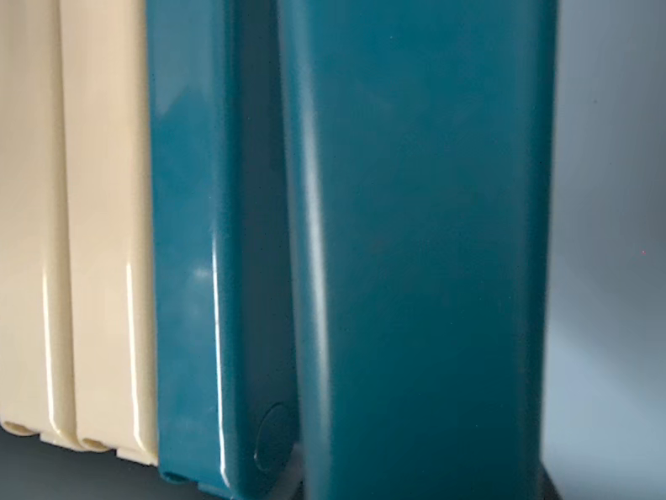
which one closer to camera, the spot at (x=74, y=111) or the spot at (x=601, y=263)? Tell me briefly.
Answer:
The spot at (x=601, y=263) is the nearer one.
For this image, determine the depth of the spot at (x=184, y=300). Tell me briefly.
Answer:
15.7 cm.
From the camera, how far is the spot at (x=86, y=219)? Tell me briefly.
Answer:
The depth is 16.7 cm.
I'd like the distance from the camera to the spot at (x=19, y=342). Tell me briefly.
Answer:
It's 18.5 cm away.
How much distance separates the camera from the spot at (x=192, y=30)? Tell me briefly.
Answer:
It's roughly 14.3 cm from the lens.
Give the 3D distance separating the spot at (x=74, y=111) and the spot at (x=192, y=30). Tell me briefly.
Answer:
Estimated: 4.2 cm.
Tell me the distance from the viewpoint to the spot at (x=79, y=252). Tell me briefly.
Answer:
Close to 17.0 cm.
